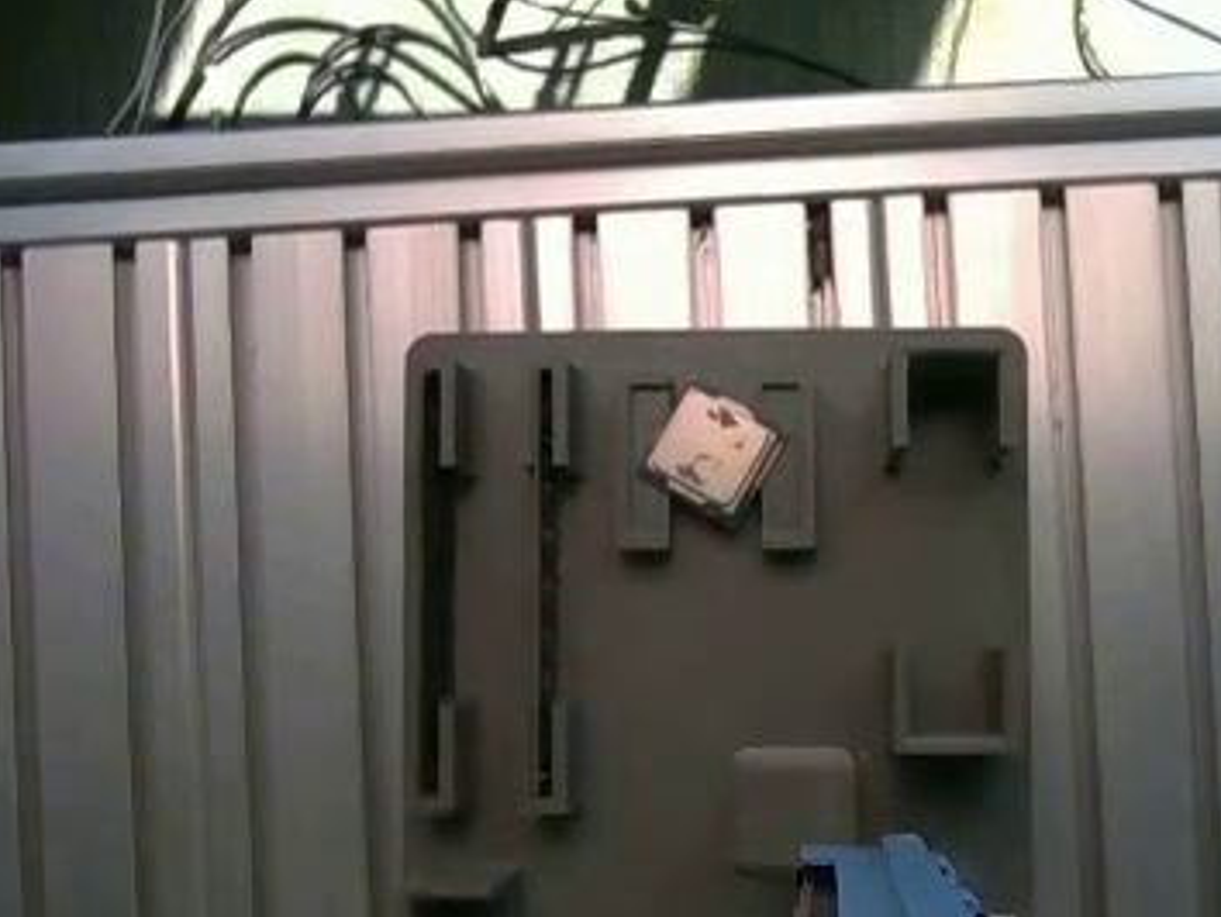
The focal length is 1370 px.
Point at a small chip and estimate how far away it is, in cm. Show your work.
Position in the image: (715, 453)
Opposite edges: (690, 500), (738, 404)
Span in pixels = sqrt((738 - 690)^2 + (500 - 404)^2) = 107 px
Actual span ≈ 3.5 cm
Depth = focal length * actual span / span in pixels = 1370 * 3.5 / 107 = 44.8 cm
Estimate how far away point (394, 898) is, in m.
0.46
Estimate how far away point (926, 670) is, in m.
0.45
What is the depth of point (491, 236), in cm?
46.5
